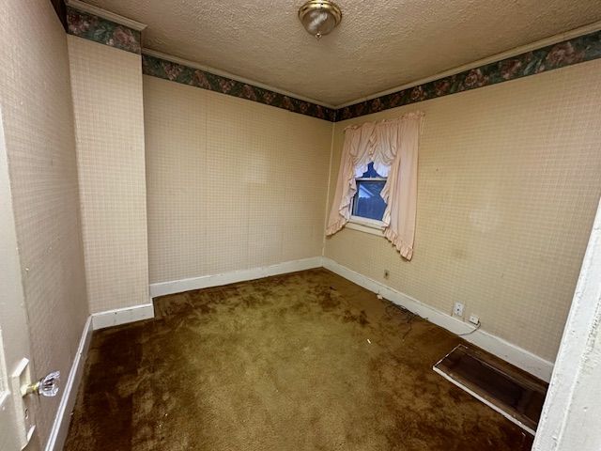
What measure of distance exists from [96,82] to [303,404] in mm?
2570

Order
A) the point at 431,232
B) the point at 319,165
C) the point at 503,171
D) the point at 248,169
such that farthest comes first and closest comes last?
the point at 319,165
the point at 248,169
the point at 431,232
the point at 503,171

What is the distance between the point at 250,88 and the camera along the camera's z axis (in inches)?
110

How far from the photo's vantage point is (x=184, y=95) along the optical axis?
2.47 m

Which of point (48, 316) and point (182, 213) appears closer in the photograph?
point (48, 316)

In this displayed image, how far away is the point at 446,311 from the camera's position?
91.8 inches

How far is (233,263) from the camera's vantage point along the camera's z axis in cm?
305

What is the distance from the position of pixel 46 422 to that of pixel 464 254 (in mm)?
2793

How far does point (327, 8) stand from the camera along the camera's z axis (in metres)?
1.50

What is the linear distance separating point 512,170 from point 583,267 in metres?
1.94

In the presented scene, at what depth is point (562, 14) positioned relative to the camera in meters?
1.48

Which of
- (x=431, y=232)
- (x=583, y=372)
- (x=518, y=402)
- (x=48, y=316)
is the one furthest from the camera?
(x=431, y=232)

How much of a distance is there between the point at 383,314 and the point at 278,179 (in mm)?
1953

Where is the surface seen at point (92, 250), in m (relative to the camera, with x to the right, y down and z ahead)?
(-1.61, 0.19, 1.96)

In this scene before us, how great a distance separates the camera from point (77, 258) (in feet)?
5.67

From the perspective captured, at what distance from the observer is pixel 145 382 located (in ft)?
5.04

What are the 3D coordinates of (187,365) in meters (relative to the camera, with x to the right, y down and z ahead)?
(-0.76, 0.94, 1.70)

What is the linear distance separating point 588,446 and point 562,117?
6.95ft

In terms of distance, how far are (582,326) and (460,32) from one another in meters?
2.03

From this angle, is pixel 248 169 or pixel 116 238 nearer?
pixel 116 238

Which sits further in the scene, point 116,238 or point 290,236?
point 290,236

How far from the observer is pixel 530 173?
1825 mm

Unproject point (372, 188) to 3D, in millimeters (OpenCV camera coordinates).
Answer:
(885, -457, 3121)
